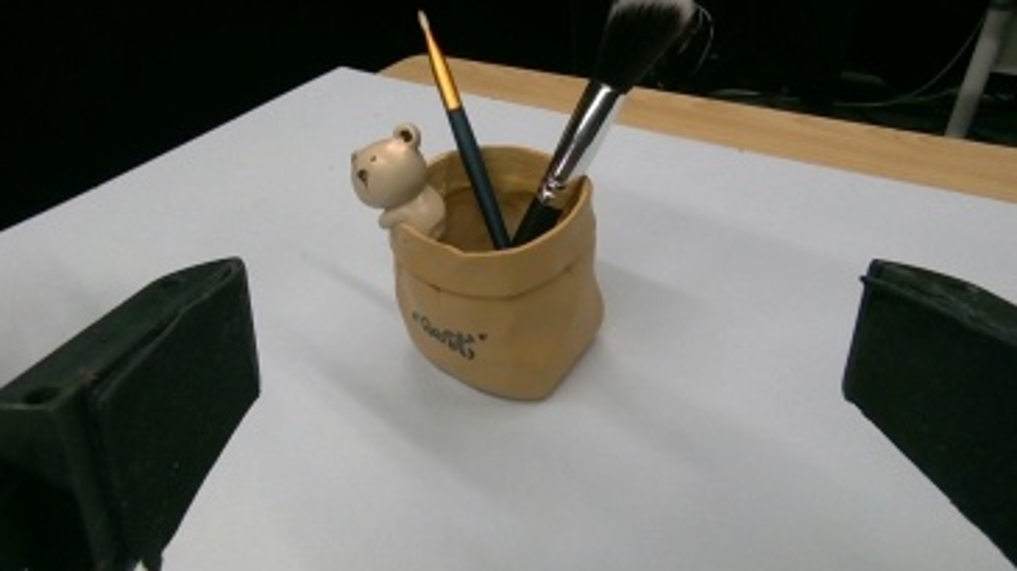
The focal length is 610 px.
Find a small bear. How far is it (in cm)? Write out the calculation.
Location: (391, 171)
Edge pixels: (364, 199), (427, 177)
Apparent size = sqrt((427 - 364)^2 + (199 - 177)^2) = 67 px
Real size ≈ 2.3 cm
Depth = focal length * real size / apparent size = 610 * 2.3 / 67 = 20.9 cm
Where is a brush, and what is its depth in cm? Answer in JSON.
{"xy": [650, 18], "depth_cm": 19.2}
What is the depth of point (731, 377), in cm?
23.4
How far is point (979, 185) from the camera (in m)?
0.34
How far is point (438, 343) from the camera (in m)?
0.24
